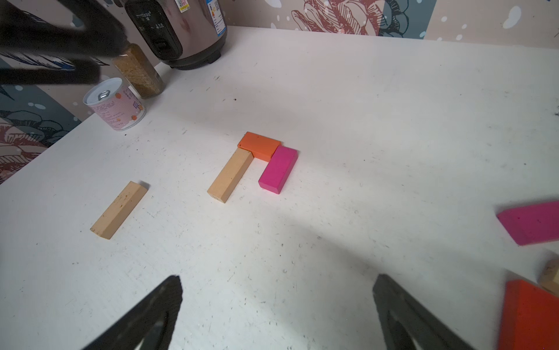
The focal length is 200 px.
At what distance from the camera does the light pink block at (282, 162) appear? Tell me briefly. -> The light pink block at (282, 162) sits about 10.2 inches away.
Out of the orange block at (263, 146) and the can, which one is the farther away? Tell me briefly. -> It would be the can.
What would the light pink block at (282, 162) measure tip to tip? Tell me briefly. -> Around 2.5 inches, longest side.
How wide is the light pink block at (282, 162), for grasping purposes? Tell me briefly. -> I'd put it at 1.2 inches.
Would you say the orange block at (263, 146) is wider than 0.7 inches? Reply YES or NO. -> YES
